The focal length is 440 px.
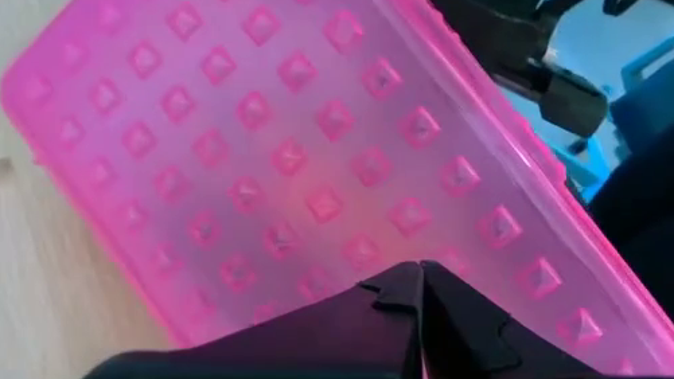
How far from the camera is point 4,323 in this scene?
16.7 centimetres

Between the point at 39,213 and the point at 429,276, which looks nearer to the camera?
the point at 429,276

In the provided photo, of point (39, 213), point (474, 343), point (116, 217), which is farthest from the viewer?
point (39, 213)

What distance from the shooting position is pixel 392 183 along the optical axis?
127 millimetres

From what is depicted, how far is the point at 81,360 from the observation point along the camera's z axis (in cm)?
16.9

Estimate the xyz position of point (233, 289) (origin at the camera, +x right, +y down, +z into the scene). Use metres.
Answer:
(-0.033, 0.032, 0.140)

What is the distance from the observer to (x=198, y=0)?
0.438ft

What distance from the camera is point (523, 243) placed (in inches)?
4.71

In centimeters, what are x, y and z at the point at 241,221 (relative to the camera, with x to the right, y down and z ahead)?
(-3.0, 1.0, 14.0)

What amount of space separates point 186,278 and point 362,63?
0.286ft

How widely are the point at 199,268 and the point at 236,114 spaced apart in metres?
0.050

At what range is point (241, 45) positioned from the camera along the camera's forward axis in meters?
0.133

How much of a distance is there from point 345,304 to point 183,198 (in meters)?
0.085

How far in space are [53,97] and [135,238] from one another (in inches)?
2.13

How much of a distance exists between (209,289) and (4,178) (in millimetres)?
117

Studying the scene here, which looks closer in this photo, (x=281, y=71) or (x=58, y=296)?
(x=281, y=71)

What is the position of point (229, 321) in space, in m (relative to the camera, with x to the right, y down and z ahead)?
(-0.034, 0.042, 0.139)

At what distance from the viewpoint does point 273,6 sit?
5.14 inches

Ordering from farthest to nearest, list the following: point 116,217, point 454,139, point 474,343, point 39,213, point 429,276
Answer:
1. point 39,213
2. point 116,217
3. point 454,139
4. point 429,276
5. point 474,343

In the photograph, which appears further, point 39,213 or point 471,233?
point 39,213

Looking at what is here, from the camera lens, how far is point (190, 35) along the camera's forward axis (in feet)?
0.444

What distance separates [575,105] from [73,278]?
23.2 cm

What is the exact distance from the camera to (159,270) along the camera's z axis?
14.4 cm
